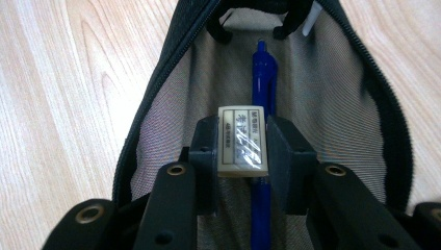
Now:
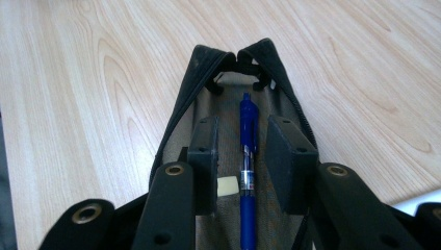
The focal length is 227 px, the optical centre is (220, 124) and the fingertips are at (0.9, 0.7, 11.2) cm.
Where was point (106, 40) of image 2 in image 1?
out of view
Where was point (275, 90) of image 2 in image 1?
[309, 35]
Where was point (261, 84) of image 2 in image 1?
[285, 30]
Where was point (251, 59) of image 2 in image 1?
out of view
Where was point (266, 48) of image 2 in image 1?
out of view
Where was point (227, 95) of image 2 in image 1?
[236, 43]
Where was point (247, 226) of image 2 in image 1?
[261, 222]
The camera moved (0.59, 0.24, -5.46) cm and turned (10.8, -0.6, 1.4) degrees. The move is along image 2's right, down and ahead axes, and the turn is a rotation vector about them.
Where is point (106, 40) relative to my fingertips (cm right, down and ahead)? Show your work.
Match in image 1: out of view, so can't triangulate
Estimated depth ≈ 26.7 cm
Right of the camera ≈ -13.5 cm
Down from the camera ≈ -10.0 cm
From the fingertips = (right, down, depth) − fingertips = (-13.5, -10.0, 26.7) − (0.9, 0.7, 11.2) = (-14.4, -10.7, 15.5) cm
Would the fingertips close on that exact spot? no
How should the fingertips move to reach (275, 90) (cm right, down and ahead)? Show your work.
Match in image 1: (309, 35)
Lens distortion: small
Corrected for the turn = (309, 35) rotated by (-10.8, 0.6, -1.4) degrees = (305, 79)
Shift in x = 305 − 275 = 30 px
Pixels from centre = 305 − 220 = 85 px
Depth = (focal length × move right − pixels from centre × move ahead) / shift = (227 × 0.59 − 85 × (-5.46)) / 30 = (133.93 − (-464.1)) / 30 = 598.03 / 30 = 19.9 cm
Right of the camera = (x − centre x) × depth / focal length = (275 − 220) × 19.9 / 227 = 4.8 cm
Down from the camera = (y − centre y) × depth / focal length = (90 − 124) × 19.9 / 227 = -3.0 cm
From the fingertips = (right, down, depth) − fingertips = (4.8, -3.0, 19.9) − (0.9, 0.7, 11.2) = (3.9, -3.7, 8.7) cm
Would the fingertips close on that exact spot? no
